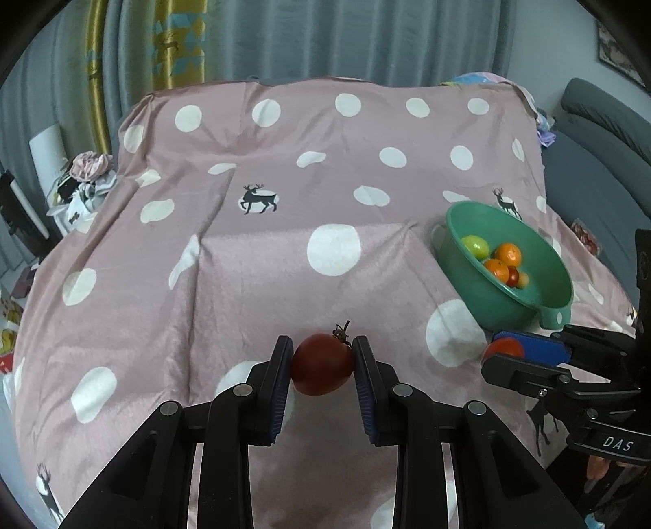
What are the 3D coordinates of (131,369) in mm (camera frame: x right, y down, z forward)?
(-189, 89, 181)

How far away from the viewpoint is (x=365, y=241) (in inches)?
12.35

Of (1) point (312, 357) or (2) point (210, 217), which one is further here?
(2) point (210, 217)

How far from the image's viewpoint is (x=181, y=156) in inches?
18.65

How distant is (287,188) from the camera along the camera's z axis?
42.6cm

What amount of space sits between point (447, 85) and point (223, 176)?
719 mm

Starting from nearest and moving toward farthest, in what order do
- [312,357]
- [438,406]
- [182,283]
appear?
[438,406]
[312,357]
[182,283]

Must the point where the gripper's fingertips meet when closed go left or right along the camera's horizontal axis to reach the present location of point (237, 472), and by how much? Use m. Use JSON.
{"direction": "left", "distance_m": 0.021}

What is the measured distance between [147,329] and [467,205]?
0.436m

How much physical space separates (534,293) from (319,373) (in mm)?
365

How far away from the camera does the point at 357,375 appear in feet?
0.329

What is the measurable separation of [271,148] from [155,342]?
0.493 meters

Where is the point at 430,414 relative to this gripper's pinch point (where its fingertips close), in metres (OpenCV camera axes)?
(0.033, 0.007, -0.066)

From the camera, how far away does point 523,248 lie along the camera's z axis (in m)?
0.302

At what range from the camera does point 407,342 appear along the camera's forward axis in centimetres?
23.0

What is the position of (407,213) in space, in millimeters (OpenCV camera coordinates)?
(145, -112, 404)

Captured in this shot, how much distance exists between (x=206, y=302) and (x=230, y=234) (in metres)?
0.093

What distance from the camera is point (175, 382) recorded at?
6.29 inches

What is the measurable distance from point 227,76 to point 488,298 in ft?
3.397

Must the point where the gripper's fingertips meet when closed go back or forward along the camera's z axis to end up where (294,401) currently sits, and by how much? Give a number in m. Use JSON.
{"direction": "forward", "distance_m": 0.059}

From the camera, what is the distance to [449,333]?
222 millimetres

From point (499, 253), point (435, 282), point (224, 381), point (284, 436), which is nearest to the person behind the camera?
point (284, 436)

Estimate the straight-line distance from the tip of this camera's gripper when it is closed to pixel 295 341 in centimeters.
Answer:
10.6

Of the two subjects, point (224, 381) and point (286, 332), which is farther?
point (286, 332)

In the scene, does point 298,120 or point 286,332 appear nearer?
point 286,332

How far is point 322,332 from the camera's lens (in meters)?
0.238

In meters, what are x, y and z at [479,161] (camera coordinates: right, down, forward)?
(0.415, -0.313, 0.522)
